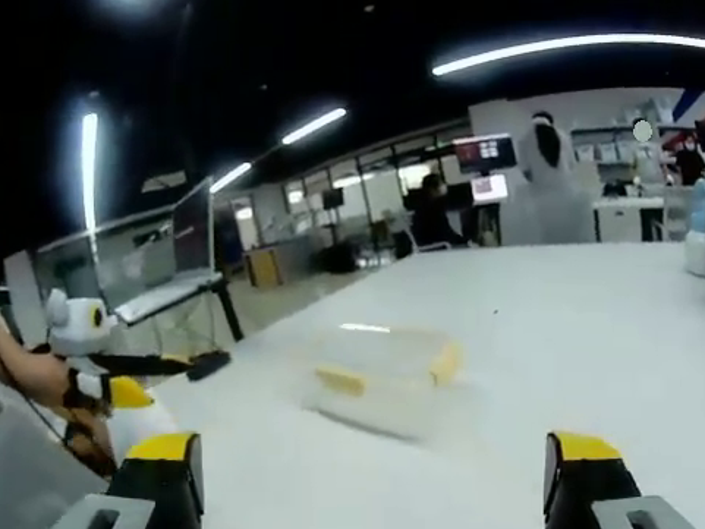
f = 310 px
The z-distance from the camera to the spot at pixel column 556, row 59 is 311.7 cm.
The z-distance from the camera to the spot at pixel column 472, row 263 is 90.6 cm.
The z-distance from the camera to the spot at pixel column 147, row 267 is 435.8 cm.
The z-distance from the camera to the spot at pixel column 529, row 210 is 215.3 cm.
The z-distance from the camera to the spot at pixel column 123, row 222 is 420.0 cm.
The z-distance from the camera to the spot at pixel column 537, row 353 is 34.0 cm.
